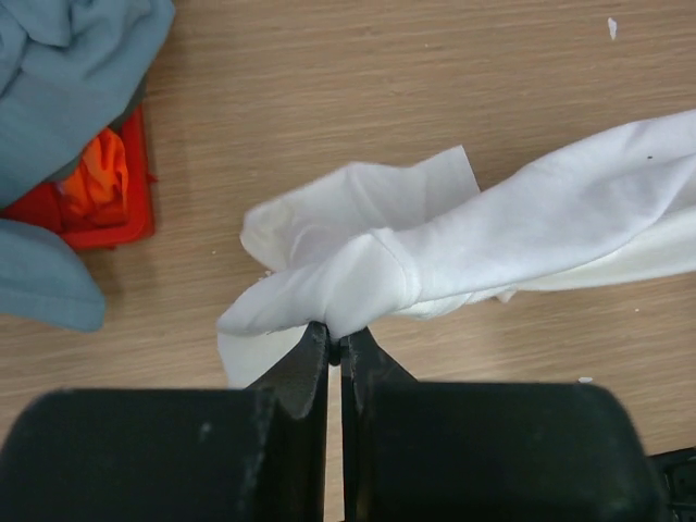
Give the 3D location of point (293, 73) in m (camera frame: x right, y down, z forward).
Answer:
(-0.064, -0.218, 0.488)

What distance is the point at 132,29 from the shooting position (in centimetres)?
33.6

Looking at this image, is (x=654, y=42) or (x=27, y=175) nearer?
(x=27, y=175)

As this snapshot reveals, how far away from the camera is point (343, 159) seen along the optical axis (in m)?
0.48

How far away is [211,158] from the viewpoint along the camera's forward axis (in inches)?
18.48

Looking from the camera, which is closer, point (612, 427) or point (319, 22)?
point (612, 427)

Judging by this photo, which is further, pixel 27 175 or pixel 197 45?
pixel 197 45

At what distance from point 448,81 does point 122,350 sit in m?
0.47

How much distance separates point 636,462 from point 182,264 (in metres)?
0.47

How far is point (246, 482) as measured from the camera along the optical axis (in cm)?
3.0

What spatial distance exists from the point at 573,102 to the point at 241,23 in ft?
1.33

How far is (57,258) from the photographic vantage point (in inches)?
13.68

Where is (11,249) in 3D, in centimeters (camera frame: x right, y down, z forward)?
(-26.2, -1.1, 32.7)

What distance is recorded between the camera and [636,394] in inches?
18.87

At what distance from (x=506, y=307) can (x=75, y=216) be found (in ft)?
1.51

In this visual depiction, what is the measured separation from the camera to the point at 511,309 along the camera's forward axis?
47.8 cm

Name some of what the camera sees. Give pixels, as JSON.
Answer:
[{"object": "cloth", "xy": [457, 245]}]

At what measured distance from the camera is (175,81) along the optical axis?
18.73 inches
